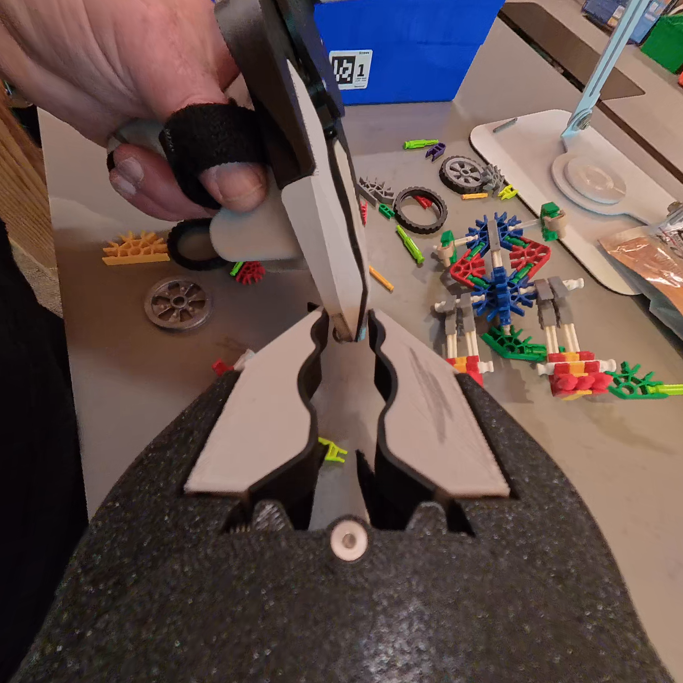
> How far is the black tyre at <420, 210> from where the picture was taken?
26.4 cm.
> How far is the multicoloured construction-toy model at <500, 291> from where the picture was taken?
18.6 cm.
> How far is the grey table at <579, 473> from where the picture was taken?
18.2 cm.
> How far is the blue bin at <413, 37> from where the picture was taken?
27.2 cm.
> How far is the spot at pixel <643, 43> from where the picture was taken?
128.5 cm.
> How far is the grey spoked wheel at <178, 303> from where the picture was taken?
20.0 cm.
